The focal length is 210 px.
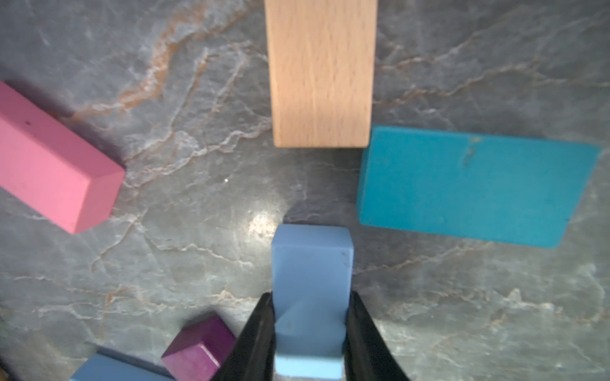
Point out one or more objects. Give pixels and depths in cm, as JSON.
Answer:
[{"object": "teal block", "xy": [469, 184], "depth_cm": 6.3}, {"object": "tan block", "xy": [320, 72], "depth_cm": 6.0}, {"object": "purple block", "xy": [198, 349], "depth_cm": 9.9}, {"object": "table", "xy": [184, 211], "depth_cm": 9.4}, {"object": "light blue block", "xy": [311, 264], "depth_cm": 7.8}]

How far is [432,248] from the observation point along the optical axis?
3.35 inches

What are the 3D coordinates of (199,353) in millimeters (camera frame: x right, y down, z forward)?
(-49, 72, 99)

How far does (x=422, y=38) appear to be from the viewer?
65mm

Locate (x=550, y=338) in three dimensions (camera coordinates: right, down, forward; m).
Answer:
(0.103, 0.060, 0.090)

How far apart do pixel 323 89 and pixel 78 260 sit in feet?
0.480

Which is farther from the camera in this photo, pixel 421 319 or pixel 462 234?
pixel 421 319

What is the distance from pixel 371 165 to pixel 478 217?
3.6 centimetres

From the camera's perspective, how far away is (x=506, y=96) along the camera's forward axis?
6.7 cm

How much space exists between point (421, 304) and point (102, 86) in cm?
15.4

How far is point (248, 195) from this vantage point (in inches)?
3.48

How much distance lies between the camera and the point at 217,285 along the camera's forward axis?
0.341 feet

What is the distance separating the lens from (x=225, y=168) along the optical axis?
0.283ft

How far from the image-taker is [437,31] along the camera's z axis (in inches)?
2.53

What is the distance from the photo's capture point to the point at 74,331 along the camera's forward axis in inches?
5.02

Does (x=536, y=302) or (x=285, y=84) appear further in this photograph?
(x=536, y=302)

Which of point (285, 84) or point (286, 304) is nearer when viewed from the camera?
point (285, 84)

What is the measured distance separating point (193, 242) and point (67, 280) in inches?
3.26
